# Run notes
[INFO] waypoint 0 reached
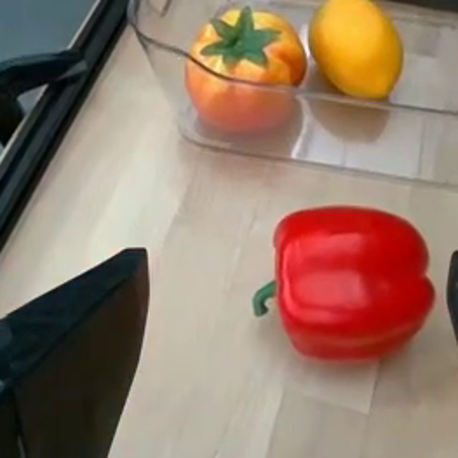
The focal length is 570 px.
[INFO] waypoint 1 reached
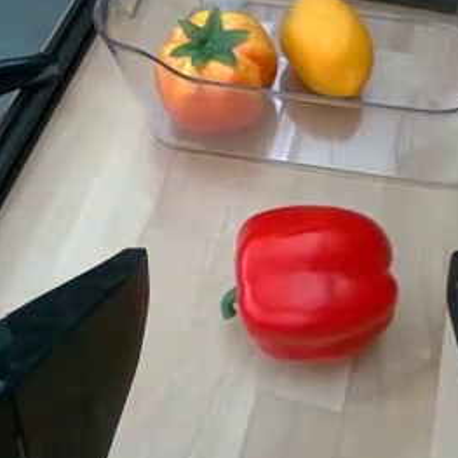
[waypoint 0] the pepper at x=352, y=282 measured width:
7.5cm
